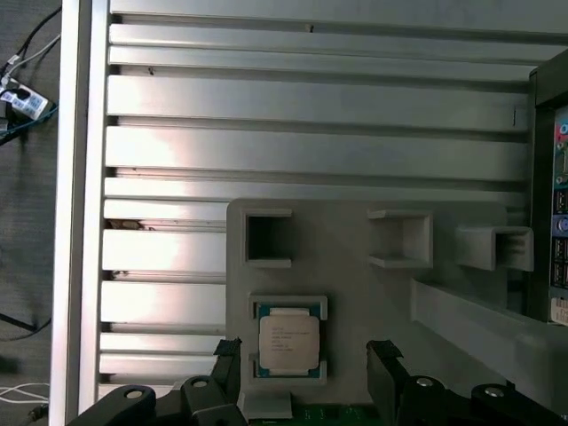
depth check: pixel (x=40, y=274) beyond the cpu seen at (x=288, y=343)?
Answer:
Yep.
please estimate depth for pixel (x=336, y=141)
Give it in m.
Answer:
0.273 m.
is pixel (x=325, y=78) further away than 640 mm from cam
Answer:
Nope.
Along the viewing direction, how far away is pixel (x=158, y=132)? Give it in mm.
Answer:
268 mm.
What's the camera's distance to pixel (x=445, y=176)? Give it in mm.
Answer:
276 mm.
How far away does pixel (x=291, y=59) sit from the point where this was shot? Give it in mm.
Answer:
272 mm.
